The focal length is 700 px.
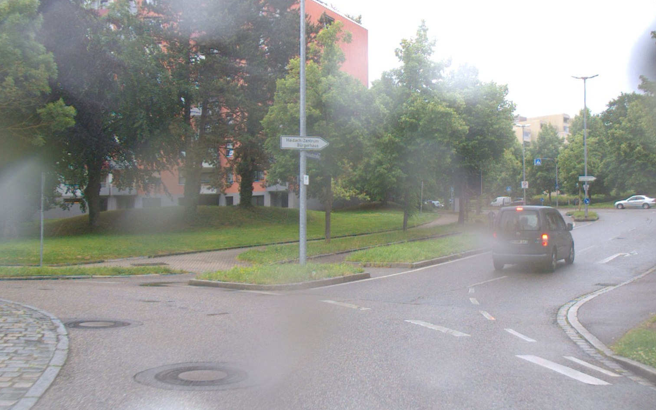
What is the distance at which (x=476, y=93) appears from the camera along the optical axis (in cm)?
4702

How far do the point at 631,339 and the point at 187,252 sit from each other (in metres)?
24.1

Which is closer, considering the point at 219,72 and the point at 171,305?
the point at 171,305

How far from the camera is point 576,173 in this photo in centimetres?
6240

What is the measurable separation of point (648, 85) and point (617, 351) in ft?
57.6

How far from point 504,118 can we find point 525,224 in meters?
28.3

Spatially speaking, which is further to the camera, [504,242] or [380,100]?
[380,100]

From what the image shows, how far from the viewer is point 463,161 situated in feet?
152

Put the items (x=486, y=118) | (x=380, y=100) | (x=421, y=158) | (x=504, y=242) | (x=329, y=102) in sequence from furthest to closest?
(x=486, y=118), (x=421, y=158), (x=380, y=100), (x=329, y=102), (x=504, y=242)

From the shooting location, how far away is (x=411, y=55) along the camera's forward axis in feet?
129

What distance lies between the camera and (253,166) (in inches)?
1923

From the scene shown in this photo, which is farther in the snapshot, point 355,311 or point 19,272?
point 19,272

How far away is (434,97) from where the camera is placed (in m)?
39.0

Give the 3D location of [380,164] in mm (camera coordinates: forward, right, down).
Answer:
(38234, 2839, -2092)

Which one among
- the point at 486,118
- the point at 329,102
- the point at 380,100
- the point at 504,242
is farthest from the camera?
the point at 486,118

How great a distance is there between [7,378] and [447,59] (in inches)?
1451

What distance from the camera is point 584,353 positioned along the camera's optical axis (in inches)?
327

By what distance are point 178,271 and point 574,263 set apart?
13.1 m

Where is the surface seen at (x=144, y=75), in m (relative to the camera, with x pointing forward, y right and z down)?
(41.78, -10.86, -7.32)

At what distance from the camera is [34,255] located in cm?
2669

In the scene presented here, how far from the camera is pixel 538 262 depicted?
19.8 m

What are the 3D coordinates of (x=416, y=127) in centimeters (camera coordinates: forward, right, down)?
(3814, 485, -401)

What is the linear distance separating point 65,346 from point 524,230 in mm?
14377
